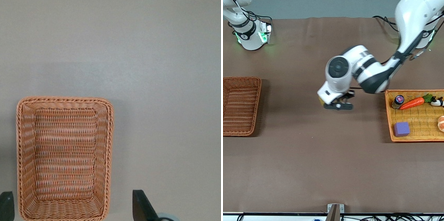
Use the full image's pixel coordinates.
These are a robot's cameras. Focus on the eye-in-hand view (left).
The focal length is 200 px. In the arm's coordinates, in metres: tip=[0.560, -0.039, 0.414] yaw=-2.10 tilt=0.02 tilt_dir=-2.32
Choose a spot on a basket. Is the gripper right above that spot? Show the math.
Basket: at (25, 156)
Where the gripper would land: (78, 124)
Offset right in the picture ≈ -0.140 m
Offset up in the picture ≈ -0.080 m
Picture right, in the arm's axes = (cos(yaw), sin(yaw)) = (cos(-2.10), sin(-2.10)) = (-0.505, -0.863)
Picture up, in the arm's axes = (-sin(yaw), cos(yaw)) = (0.863, -0.505)
Move = offset right × picture right + offset up × picture up = -0.140 × (-0.505, -0.863) + (-0.080) × (0.863, -0.505) = (0.002, 0.161) m
Target = tip + move = (0.560, -0.039) + (0.002, 0.161) = (0.562, 0.122) m
Length of the move = √(0.002² + 0.161²) = 0.161 m
Lined up (within 0.02 m)? 0.161 ≥ 0.02, so no
